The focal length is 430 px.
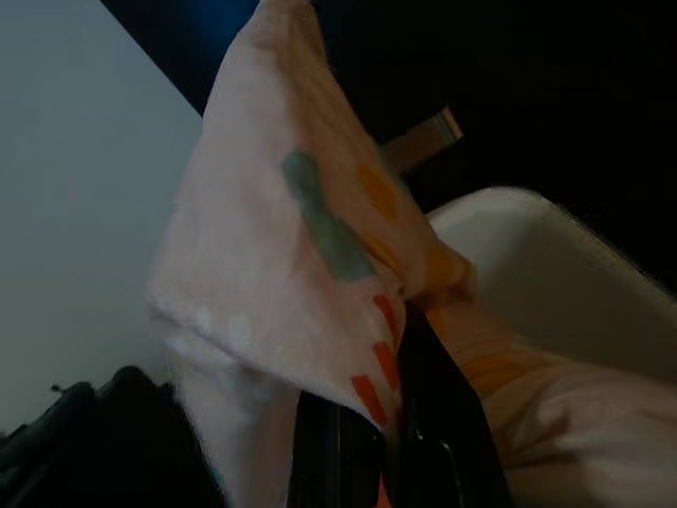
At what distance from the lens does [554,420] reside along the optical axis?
0.083 meters

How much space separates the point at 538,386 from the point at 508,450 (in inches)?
0.62

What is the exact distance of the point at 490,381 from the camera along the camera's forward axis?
0.097 m

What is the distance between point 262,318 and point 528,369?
0.216 feet

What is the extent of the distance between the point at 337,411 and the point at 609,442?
0.052 m

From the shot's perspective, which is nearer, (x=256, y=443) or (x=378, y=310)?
(x=378, y=310)

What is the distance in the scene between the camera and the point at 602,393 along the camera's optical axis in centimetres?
8.3

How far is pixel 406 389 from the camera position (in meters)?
0.065

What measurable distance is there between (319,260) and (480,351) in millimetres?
62

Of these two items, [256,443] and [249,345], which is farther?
[256,443]

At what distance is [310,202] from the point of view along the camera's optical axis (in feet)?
0.246

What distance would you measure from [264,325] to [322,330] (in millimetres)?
10

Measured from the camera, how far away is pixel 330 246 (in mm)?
69

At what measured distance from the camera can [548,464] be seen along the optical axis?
0.261ft

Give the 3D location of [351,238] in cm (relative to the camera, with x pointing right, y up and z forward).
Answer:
(0.2, 0.2, 7.2)

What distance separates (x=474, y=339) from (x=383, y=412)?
0.199ft

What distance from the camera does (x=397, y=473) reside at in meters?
0.066

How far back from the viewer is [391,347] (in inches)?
2.60

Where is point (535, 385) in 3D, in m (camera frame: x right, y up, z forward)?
(0.042, -0.029, 0.091)

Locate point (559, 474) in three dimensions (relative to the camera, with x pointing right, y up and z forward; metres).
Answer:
(0.040, -0.041, 0.078)

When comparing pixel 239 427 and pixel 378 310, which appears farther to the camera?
pixel 239 427
